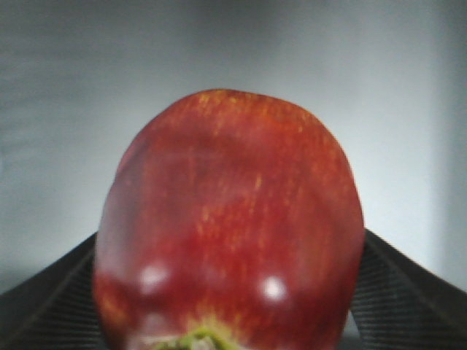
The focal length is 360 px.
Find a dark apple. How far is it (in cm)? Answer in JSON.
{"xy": [229, 247], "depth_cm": 7.4}
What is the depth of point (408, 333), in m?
0.064
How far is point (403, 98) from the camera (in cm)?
27.0
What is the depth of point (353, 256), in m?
0.089
